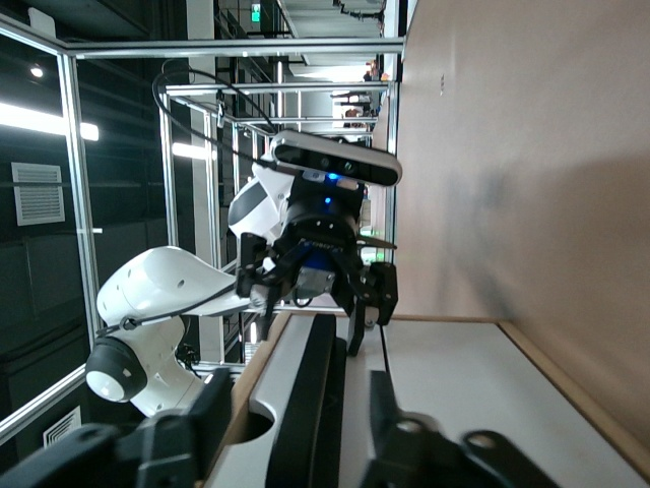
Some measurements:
<question>Pixel [420, 336] is how far from the camera?</question>
<answer>0.310 m</answer>
<question>The handle @ [314, 397] — depth?</question>
<answer>0.183 m</answer>
<question>Depth of pixel [612, 357] from the viewer?</question>
<answer>0.202 m</answer>
<question>What's the distance from my viewpoint to pixel [542, 74]?</question>
<answer>0.287 m</answer>
<question>Guess how far pixel [607, 282] is from the lens.</question>
<answer>0.208 m</answer>
<question>distance from camera to pixel [288, 284]?</question>
<answer>0.328 m</answer>
